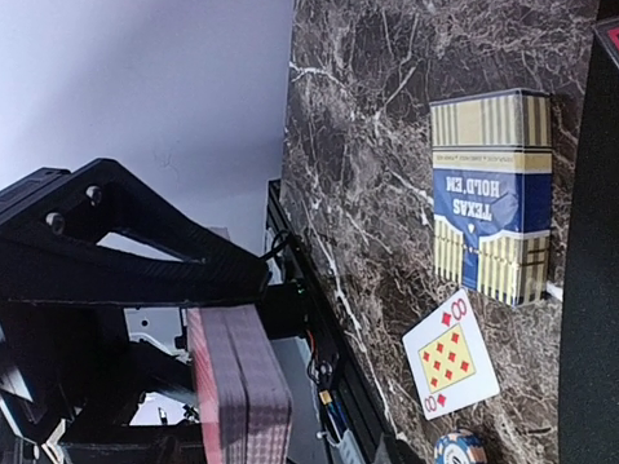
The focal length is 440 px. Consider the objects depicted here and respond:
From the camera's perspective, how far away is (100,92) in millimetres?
483

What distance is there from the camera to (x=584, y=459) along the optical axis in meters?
0.15

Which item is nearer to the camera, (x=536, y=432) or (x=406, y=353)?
(x=536, y=432)

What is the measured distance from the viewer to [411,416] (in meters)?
0.30

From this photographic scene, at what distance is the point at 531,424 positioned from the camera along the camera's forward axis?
185 mm

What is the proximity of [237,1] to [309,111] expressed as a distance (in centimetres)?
17.3

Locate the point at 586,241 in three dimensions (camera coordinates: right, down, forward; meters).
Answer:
(0.109, 0.003, 0.152)

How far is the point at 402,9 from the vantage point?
0.852 feet

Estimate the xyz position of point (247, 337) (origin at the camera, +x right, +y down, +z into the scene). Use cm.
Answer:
(-1.5, 2.6, 10.7)

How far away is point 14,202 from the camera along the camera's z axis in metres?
0.11

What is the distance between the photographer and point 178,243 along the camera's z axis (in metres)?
0.13

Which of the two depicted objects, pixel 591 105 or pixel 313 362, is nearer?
pixel 591 105

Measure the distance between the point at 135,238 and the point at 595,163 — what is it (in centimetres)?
17.1

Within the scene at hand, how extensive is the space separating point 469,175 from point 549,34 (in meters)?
0.07

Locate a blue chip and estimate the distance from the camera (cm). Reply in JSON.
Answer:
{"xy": [460, 463], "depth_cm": 21.5}

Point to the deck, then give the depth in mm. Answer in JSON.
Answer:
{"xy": [238, 411], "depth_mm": 90}

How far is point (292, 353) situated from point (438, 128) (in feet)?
1.44

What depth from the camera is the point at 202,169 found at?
0.59 m
